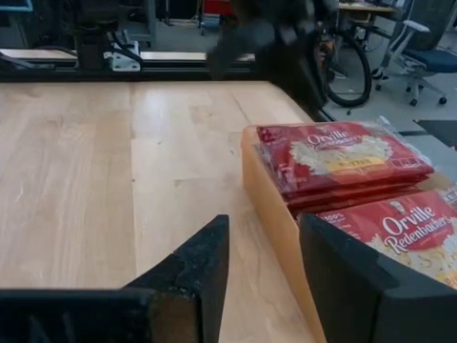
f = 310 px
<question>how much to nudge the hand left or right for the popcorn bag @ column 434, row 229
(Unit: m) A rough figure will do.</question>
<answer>I'd say 0.15 m to the right.</answer>
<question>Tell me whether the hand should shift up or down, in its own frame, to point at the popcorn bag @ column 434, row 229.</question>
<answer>You'd move down.</answer>
